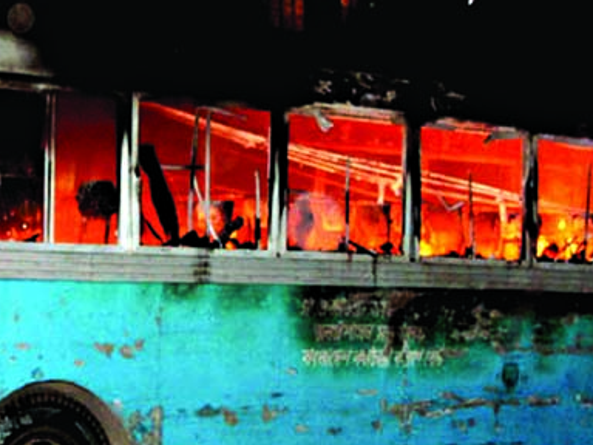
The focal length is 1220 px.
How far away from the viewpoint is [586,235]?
9.85 m

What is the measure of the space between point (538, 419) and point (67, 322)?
4007 millimetres

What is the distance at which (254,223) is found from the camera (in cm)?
791

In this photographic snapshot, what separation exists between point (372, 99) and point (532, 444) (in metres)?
2.90

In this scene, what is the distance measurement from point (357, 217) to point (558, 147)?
2.06 m

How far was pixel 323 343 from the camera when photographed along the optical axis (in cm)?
811

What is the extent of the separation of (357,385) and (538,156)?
8.03ft

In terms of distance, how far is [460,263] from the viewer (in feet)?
29.2

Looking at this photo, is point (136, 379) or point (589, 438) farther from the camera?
point (589, 438)

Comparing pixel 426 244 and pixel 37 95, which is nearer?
pixel 37 95

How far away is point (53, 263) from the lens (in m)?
6.97

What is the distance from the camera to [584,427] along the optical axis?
380 inches

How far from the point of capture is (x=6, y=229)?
22.6ft

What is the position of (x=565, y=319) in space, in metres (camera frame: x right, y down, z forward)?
(2.05, 0.74, 9.54)

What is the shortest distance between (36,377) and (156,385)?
80 centimetres

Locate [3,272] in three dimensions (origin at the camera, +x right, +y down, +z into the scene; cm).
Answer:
(-165, 28, 679)

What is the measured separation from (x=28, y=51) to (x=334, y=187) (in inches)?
94.2

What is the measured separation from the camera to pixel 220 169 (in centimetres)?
777

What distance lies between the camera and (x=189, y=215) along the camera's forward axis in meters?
7.63

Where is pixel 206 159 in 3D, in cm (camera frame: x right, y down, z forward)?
(-57, -40, 772)
